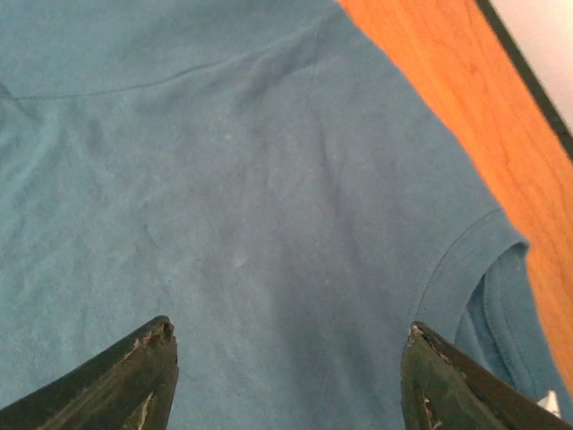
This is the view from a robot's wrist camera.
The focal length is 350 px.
Query: what depth is the surface at (486, 74) at
Answer in cm. Tell me briefly.
Result: 20.6 centimeters.
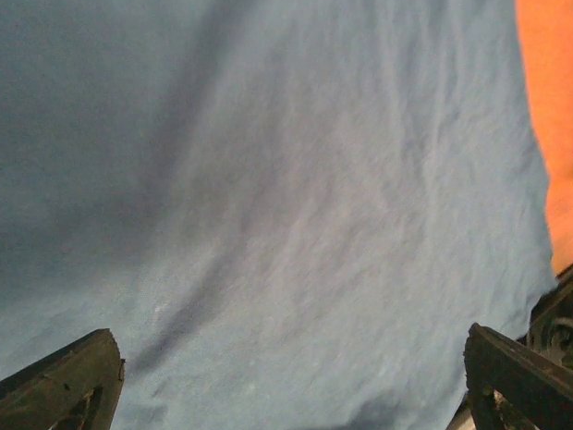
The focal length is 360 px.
Query: what depth is the surface at (193, 293) at
Answer in cm. Tell me briefly.
Result: 15.6 centimeters.
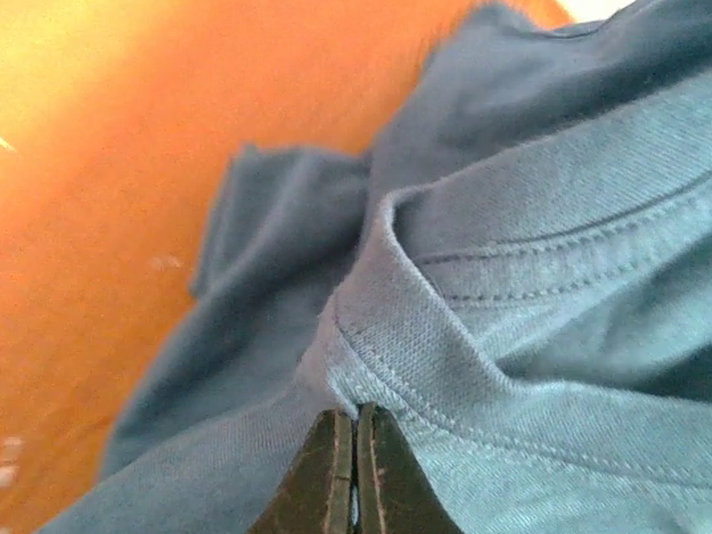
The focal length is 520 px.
Query: what depth is the surface at (79, 323) at
Answer in cm. Tell me briefly.
Result: 17.6 centimeters.
